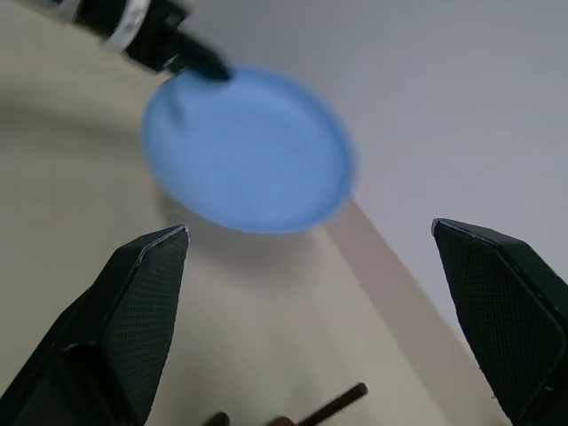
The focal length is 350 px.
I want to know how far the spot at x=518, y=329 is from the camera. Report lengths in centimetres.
6.6 cm

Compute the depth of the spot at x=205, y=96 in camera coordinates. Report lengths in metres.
0.335 m

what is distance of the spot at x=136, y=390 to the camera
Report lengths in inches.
2.6 in

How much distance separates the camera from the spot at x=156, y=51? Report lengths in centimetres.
30.0 cm

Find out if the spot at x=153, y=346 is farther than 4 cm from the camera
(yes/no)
yes

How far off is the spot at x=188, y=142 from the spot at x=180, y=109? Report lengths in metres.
0.034 m

